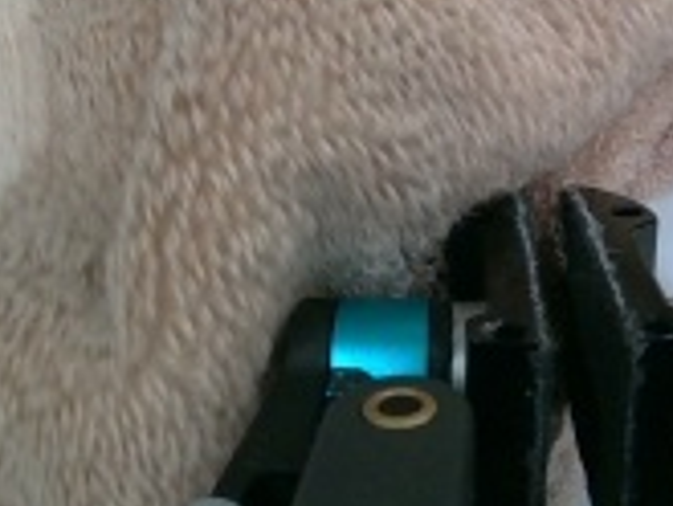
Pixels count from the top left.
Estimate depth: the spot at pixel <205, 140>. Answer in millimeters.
around 117mm
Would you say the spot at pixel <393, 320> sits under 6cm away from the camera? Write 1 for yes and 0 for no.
0
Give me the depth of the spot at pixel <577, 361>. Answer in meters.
around 0.09m
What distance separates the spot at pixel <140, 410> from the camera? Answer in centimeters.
around 9cm
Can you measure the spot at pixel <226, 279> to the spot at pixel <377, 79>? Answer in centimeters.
around 3cm
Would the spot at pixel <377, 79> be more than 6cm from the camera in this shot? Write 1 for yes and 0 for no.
1
